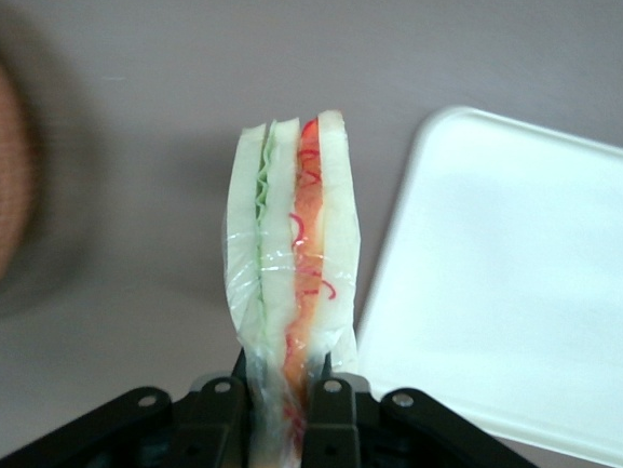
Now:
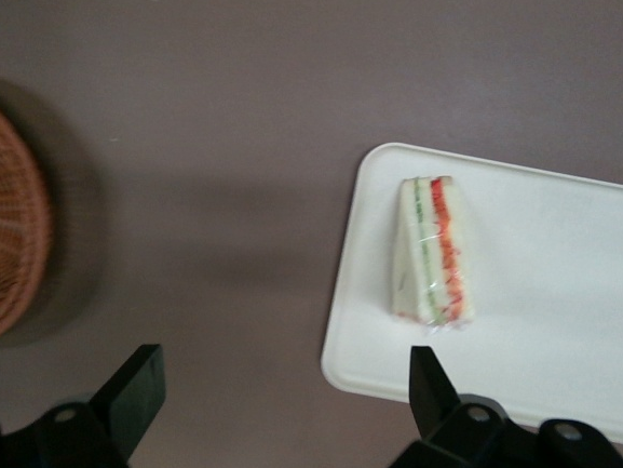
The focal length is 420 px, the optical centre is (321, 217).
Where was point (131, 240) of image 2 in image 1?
[129, 205]
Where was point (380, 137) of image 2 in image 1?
[447, 100]
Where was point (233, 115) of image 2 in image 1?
[267, 57]
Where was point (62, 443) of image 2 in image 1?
on the gripper
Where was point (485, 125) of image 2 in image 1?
[581, 94]
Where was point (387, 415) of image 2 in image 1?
hidden
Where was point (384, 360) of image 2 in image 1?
[425, 371]
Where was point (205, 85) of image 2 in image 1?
[234, 17]
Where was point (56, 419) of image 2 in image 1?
on the gripper
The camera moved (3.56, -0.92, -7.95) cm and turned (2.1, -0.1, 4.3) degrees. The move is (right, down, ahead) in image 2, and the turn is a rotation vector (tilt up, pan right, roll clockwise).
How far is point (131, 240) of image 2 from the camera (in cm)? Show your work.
Match in image 1: (129, 205)
Lens distortion: small
With the camera's turn undone = (129, 205) rotated by (-2.1, 0.1, -4.3) degrees = (130, 235)
Parallax in y = 235 - 240 = -5 px, too small to triangulate
Depth by eye: about 43.9 cm
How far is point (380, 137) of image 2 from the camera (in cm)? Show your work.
Match in image 1: (447, 100)
Lens distortion: small
With the camera's turn undone = (447, 100) rotated by (-2.1, 0.1, -4.3) degrees = (438, 107)
Parallax in x = 438 - 380 = 58 px
Pixels from centre = 438 - 321 = 117 px
Depth = (focal length * move right - pixels from centre * move ahead) / parallax = (420 * 3.56 - 117 * (-7.95)) / 58 = (1495.2 - (-930.15)) / 58 = 2425.35 / 58 = 41.8 cm
